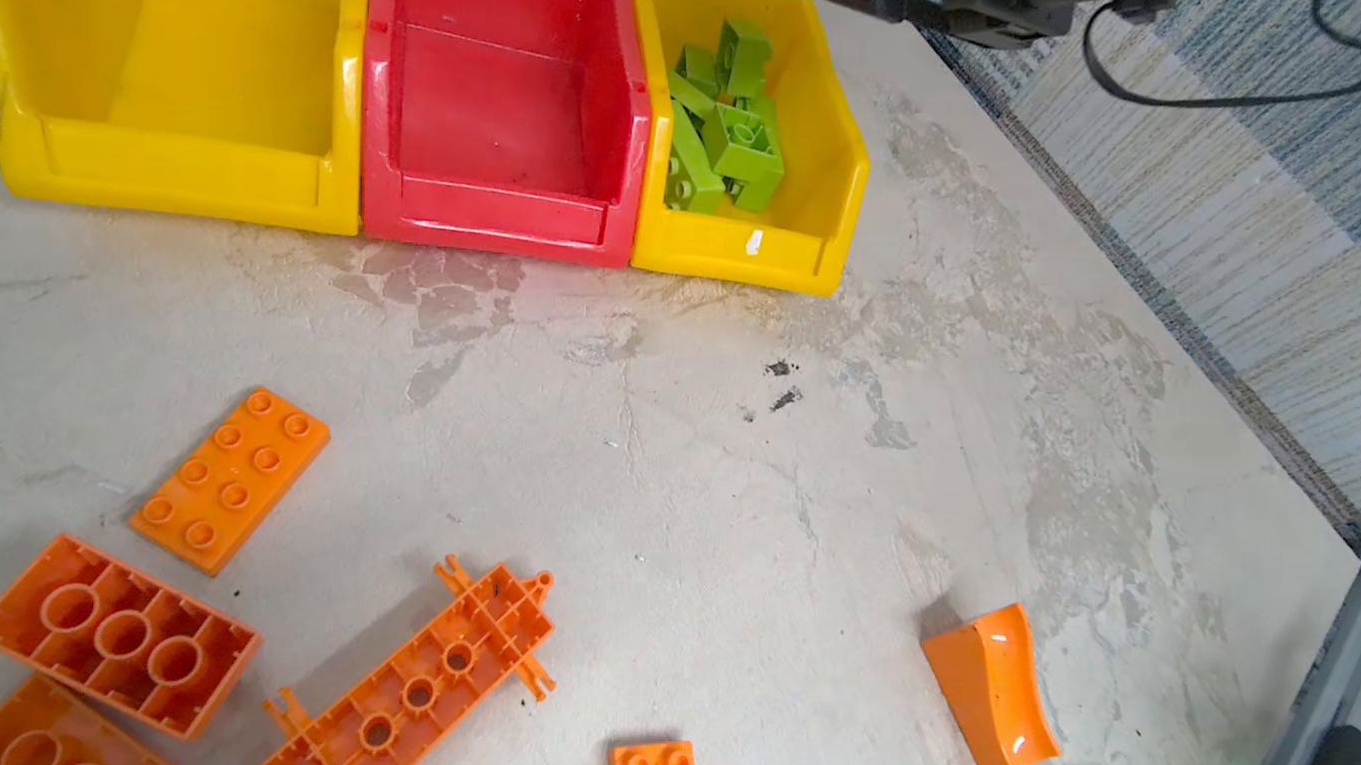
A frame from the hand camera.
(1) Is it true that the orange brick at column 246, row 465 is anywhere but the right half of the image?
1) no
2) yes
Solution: 2
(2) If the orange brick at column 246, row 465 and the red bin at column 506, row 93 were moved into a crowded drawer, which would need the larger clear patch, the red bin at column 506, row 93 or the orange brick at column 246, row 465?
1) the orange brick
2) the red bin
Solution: 2
